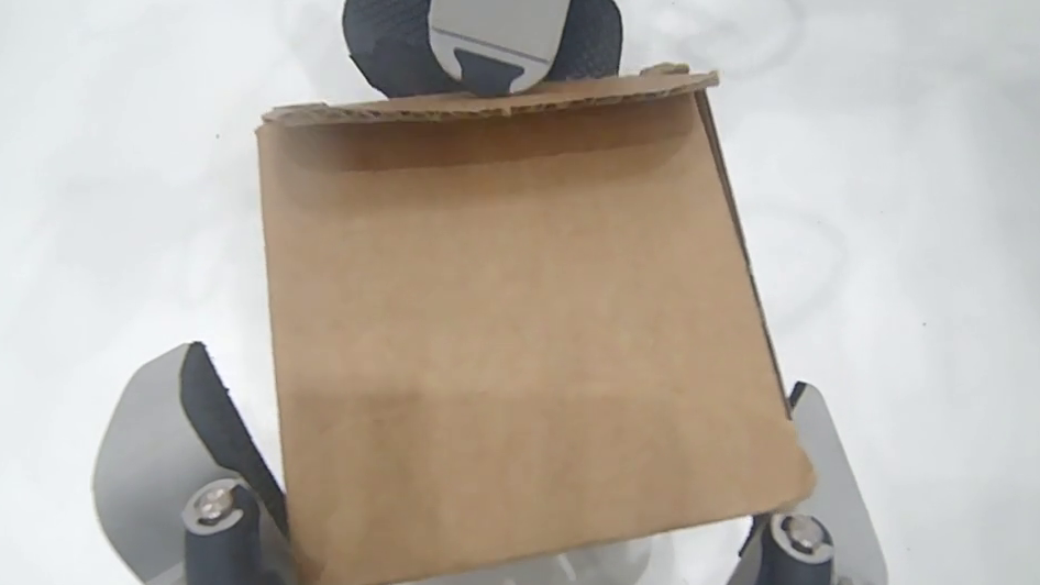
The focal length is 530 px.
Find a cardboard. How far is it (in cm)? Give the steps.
Location: (521, 341)
Edge pixels: (275, 357), (749, 270)
Apparent span = sqrt((749 - 275)^2 + (357 - 270)^2) = 482 px
Real span: about 8.2 cm
Depth = focal length * real span / apparent span = 530 * 8.2 / 482 = 9.0 cm
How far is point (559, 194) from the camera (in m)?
0.09
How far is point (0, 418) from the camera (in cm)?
16.0
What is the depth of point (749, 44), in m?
0.23
